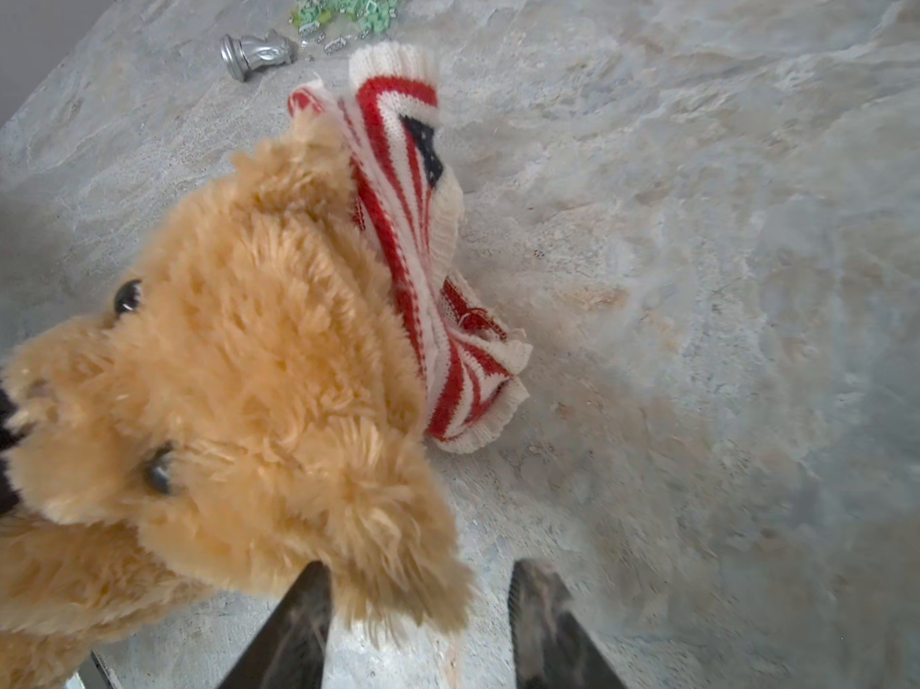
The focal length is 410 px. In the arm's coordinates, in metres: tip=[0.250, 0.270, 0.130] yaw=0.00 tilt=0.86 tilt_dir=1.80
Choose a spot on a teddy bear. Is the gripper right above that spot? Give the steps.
Teddy bear: at (227, 417)
Going straight down, the gripper lands at: (407, 586)
Gap right in the picture ~ -0.038 m
Gap up in the picture ~ 0.035 m
Picture right, in the arm's axes = (cos(yaw), sin(yaw)) = (cos(0.00), sin(0.00)) = (1.000, 0.000)
Picture up, in the arm's axes = (-sin(yaw), cos(yaw)) = (0.000, 1.000)
Move = gap right * picture right + gap up * picture up = -0.038 * (1.000, 0.000) + 0.035 * (0.000, 1.000) = (-0.038, 0.035) m
Target = tip + move = (0.250, 0.270) + (-0.038, 0.035) = (0.212, 0.305) m
Distance to move = sqrt((-0.038)**2 + 0.035**2) = 0.052 m
Lined up (within 0.02 m)? 0.052 >= 0.02, so no
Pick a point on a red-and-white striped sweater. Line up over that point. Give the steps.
Red-and-white striped sweater: at (427, 201)
Going straight down, the gripper lands at: (407, 586)
Gap right in the picture ~ 0.005 m
Gap up in the picture ~ 0.106 m
Picture right, in the arm's axes = (cos(yaw), sin(yaw)) = (cos(0.00), sin(0.00)) = (1.000, 0.000)
Picture up, in the arm's axes = (-sin(yaw), cos(yaw)) = (0.000, 1.000)
Move = gap right * picture right + gap up * picture up = 0.005 * (1.000, 0.000) + 0.106 * (0.000, 1.000) = (0.005, 0.106) m
Target = tip + move = (0.250, 0.270) + (0.005, 0.106) = (0.255, 0.376) m
Distance to move = sqrt(0.005**2 + 0.106**2) = 0.106 m
Lined up before the move (within 0.02 m)? 0.106 >= 0.02, so no
